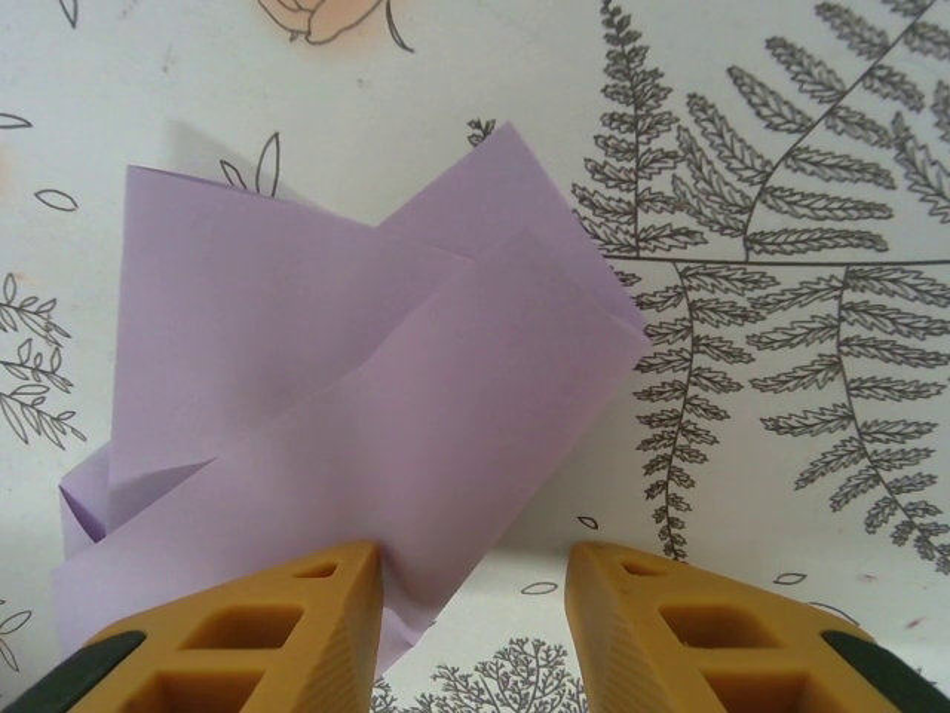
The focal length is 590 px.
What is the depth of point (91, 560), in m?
0.100
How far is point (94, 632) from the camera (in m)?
0.106
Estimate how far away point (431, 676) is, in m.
0.103
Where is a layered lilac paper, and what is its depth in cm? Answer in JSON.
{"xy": [334, 379], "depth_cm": 8.2}
